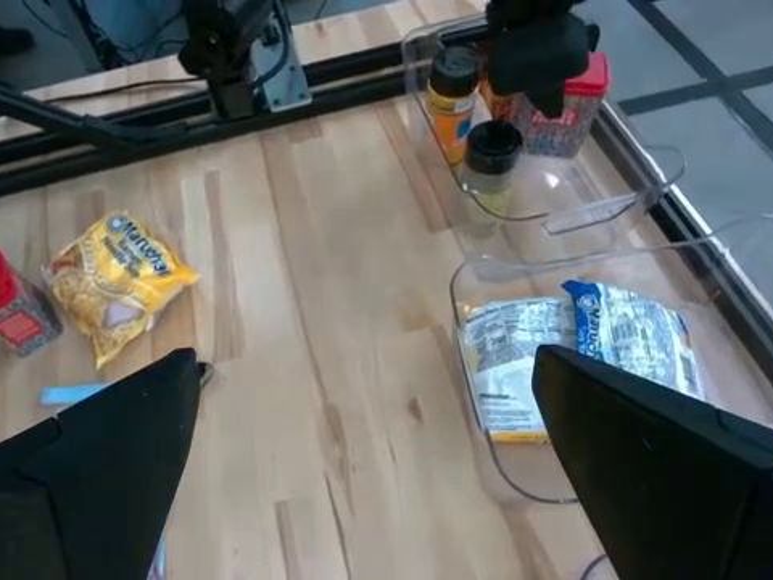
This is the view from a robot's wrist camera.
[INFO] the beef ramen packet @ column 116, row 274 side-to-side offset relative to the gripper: Left by 20.7 cm.
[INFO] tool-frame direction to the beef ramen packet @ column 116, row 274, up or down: Down.
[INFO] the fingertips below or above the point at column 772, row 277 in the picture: Below.
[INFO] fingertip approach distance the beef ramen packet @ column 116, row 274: 35.8 cm.
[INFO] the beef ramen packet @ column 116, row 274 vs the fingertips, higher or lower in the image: Higher.
